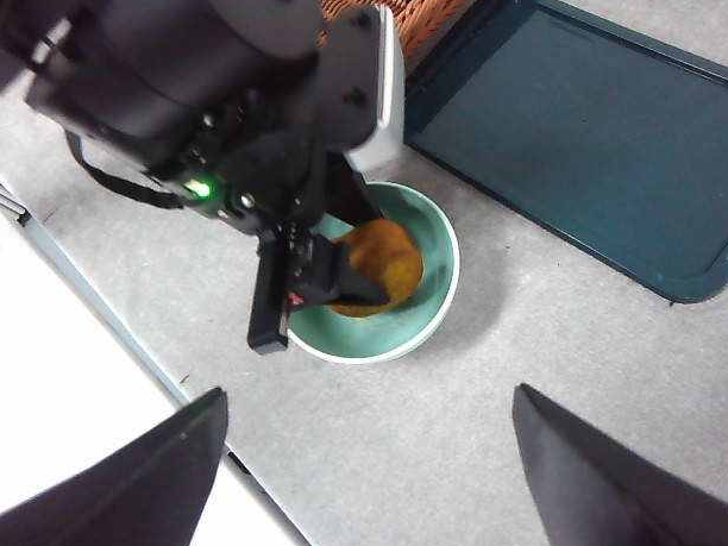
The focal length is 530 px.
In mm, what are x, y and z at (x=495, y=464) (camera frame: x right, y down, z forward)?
(78, 113, 317)

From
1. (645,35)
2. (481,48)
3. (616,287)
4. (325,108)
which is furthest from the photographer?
(481,48)

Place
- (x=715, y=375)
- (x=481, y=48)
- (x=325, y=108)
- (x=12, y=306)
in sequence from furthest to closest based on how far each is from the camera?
1. (x=12, y=306)
2. (x=481, y=48)
3. (x=715, y=375)
4. (x=325, y=108)

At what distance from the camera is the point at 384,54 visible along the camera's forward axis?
264mm

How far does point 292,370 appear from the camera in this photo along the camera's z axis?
37.2 cm

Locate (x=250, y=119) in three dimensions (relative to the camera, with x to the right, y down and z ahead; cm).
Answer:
(-4.4, -6.0, 20.9)

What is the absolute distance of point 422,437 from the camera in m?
0.333

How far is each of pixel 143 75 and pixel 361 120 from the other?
0.104 metres

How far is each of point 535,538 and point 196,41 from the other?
294mm

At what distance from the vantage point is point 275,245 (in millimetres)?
252

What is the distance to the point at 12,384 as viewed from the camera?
0.431 m

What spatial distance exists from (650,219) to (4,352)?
499 millimetres

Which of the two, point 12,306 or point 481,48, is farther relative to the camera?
point 12,306

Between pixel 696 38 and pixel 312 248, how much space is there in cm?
33.1

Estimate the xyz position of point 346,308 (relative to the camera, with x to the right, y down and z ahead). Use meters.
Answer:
(-0.011, 0.022, 0.327)

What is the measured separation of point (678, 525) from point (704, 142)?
355 millimetres

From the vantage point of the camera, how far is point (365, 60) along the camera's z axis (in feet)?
0.849

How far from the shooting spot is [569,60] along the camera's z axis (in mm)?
400

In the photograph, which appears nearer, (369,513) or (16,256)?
(369,513)

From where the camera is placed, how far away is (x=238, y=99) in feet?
0.665

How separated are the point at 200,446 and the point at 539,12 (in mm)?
432

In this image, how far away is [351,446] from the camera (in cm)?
34.2

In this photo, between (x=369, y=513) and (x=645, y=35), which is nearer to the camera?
(x=369, y=513)
